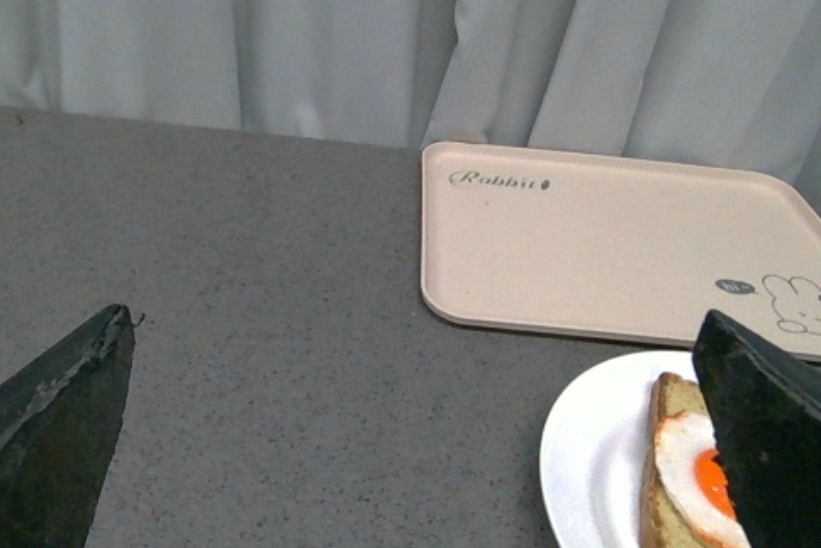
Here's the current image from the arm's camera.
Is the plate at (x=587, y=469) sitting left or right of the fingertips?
Right.
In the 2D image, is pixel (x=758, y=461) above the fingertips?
No.
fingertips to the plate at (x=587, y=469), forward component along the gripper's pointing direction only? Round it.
Approximately 18 cm.
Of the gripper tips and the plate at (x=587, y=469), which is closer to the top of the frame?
The gripper tips.
